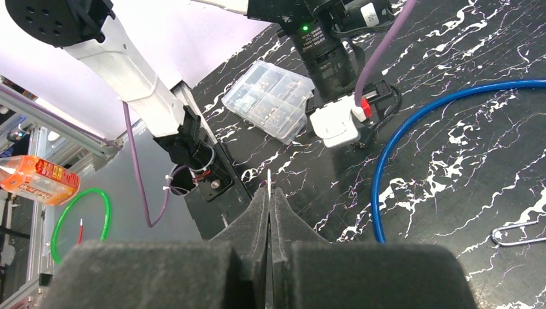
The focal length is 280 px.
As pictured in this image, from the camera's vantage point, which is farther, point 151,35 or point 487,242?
point 151,35

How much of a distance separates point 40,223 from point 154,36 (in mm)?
610

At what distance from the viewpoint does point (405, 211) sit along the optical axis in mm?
403

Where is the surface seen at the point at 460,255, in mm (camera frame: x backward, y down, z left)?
(-351, 125, -237)

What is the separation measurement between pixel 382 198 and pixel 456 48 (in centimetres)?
31.5

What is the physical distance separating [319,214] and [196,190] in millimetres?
274

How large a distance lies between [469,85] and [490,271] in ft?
0.95

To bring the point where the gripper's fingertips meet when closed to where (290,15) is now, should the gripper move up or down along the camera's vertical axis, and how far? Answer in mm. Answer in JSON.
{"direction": "up", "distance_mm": 172}

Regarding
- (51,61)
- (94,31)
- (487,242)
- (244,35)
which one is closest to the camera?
(94,31)

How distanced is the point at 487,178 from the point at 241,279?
1.473ft

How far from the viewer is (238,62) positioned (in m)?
0.75

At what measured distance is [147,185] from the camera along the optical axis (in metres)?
0.66

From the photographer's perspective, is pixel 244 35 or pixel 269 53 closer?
pixel 269 53

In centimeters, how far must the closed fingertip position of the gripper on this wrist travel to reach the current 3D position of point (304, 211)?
33.3

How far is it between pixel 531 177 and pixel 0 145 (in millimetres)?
1508

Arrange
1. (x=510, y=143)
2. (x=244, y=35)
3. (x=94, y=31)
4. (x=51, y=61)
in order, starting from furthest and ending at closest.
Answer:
(x=244, y=35), (x=51, y=61), (x=510, y=143), (x=94, y=31)

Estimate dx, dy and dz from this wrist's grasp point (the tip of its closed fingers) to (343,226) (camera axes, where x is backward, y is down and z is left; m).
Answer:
(-0.281, 0.089, -0.116)

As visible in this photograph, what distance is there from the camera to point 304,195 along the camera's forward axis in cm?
48.2

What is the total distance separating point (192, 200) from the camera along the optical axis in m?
0.58

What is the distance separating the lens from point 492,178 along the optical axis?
37.8 centimetres

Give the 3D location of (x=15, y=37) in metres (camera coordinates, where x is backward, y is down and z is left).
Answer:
(-0.574, -0.248, 0.536)

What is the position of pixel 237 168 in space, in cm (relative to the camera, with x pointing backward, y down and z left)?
(-57.4, 2.2, 7.4)

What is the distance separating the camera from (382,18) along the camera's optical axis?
30.5cm

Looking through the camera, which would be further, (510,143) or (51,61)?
(51,61)

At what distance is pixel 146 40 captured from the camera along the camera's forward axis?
0.70 metres

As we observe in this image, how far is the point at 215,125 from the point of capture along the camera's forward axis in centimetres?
66.6

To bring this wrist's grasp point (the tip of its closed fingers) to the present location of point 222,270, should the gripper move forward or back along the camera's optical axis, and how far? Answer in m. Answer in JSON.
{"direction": "back", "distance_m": 0.115}
